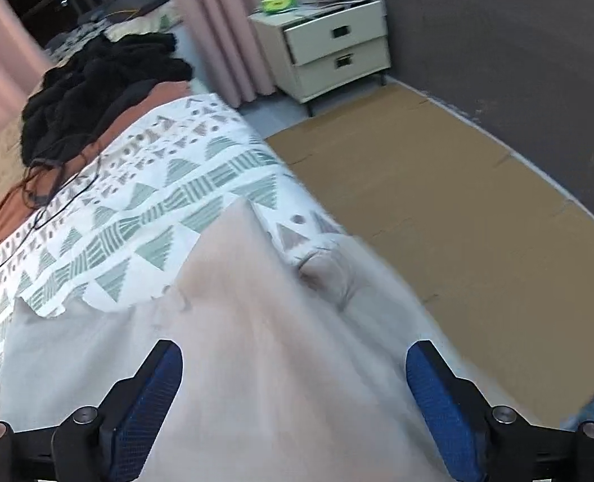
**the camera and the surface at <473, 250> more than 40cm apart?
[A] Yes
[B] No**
A

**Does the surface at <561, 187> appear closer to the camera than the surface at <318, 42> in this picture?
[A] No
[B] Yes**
B

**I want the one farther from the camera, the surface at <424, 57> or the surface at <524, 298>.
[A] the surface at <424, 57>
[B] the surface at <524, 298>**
A

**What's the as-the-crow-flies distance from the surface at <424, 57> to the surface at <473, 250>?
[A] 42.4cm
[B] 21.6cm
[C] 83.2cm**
C

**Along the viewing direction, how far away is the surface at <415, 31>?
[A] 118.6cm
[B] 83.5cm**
A

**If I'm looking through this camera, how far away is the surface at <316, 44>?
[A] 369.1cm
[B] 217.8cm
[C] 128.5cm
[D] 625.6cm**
C

